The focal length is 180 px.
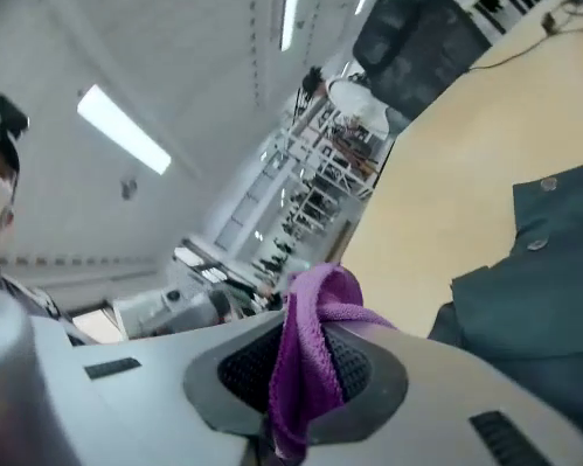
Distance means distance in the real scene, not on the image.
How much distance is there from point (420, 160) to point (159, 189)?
9.922ft

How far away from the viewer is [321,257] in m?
3.185

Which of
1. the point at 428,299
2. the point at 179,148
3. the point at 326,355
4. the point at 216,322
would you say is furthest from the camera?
the point at 179,148

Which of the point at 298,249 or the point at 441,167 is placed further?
the point at 298,249

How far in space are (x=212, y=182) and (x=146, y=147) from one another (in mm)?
2069

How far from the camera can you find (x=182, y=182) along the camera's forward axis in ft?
8.723

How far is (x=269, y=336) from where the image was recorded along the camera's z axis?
79 millimetres

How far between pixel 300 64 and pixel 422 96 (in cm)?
405.9

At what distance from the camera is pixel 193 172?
262.4 centimetres

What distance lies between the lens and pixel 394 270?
0.933 ft

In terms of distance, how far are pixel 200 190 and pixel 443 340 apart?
3.763m

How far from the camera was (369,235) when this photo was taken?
1.520 ft

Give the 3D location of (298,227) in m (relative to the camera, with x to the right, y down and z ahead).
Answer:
(0.173, -0.147, 4.413)

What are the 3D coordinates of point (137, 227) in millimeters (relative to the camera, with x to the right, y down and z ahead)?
(-2324, -75, 2206)

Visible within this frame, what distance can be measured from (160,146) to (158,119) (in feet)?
1.045

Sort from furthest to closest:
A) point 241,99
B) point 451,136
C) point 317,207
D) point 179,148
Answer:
point 317,207 > point 241,99 > point 179,148 > point 451,136

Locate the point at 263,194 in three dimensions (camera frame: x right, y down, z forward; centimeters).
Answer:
(-70.0, -95.3, 429.5)

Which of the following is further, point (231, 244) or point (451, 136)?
point (231, 244)

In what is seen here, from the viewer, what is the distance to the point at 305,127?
3.010 meters

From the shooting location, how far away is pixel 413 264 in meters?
0.247

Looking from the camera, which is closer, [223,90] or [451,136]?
[451,136]

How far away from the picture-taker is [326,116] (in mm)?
3080

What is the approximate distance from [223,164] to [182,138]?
126.7 centimetres
